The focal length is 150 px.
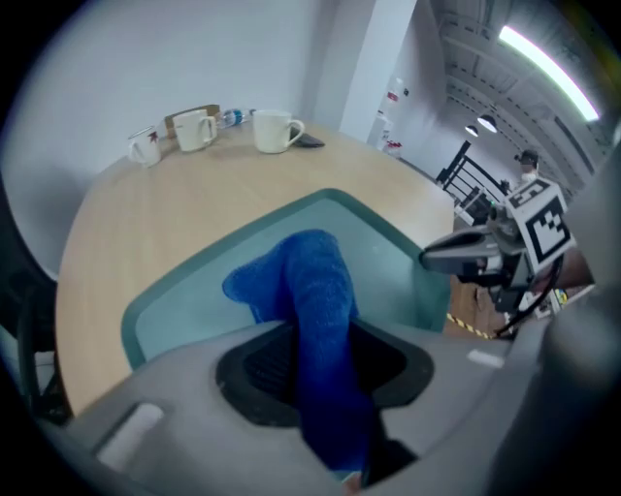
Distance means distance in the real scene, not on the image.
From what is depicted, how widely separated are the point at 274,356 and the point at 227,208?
196mm

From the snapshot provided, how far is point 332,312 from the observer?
0.278 feet

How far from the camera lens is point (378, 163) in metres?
0.40

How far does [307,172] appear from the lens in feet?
0.92

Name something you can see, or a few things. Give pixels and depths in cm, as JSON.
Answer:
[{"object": "smooth teal round-cornered tray", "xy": [189, 291], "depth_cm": 11.6}]

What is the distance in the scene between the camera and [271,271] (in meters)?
0.11

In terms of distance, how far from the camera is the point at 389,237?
0.20 m

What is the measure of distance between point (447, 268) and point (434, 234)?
0.12m

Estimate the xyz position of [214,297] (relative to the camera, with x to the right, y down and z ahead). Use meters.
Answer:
(-0.095, 0.050, 0.119)

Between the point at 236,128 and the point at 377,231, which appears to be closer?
the point at 377,231

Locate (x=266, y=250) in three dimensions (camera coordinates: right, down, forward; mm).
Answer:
(-54, 5, 159)

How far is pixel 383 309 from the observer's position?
140 mm

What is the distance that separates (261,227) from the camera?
6.91 inches

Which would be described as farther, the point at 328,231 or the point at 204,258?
the point at 328,231

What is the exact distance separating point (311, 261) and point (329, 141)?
1.659 feet

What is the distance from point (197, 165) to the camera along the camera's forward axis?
0.831ft

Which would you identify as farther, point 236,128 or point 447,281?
point 236,128

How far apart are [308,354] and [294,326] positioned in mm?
18
